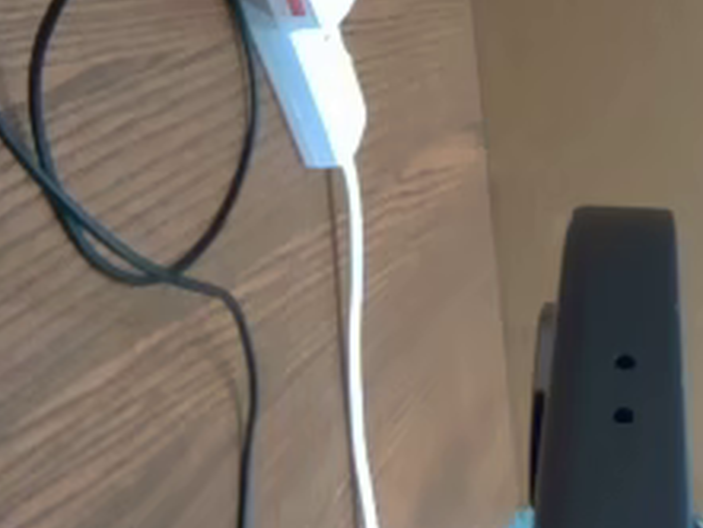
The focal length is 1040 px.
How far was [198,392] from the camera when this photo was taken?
0.525 metres

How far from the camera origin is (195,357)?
0.523 m

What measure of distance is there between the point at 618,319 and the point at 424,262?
29.72 inches

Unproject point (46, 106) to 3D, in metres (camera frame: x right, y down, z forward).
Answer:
(-0.115, -0.061, 0.427)

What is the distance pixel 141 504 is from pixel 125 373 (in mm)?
59

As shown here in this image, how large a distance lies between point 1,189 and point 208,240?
14.2cm

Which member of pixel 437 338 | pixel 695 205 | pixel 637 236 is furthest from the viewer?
pixel 695 205

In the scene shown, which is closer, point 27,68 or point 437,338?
point 27,68

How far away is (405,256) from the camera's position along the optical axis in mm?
809

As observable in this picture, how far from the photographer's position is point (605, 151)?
99.7cm

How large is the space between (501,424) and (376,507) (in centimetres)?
36.3

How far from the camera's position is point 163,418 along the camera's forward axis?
1.626ft

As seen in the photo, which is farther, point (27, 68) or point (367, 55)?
point (367, 55)

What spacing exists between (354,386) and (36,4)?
1.151 ft

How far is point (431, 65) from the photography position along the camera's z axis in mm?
881

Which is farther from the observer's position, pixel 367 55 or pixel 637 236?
pixel 367 55

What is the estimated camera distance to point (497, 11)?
99.4 cm

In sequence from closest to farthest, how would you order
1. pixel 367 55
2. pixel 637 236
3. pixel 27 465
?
1. pixel 637 236
2. pixel 27 465
3. pixel 367 55

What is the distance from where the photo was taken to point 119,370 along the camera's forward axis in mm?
466

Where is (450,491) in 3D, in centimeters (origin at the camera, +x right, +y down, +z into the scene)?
(8.8, 19.7, 90.3)

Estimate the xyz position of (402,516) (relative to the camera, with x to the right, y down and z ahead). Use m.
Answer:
(0.041, 0.190, 0.789)

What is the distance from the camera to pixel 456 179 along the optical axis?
944 millimetres

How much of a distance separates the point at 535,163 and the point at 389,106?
28.8 centimetres
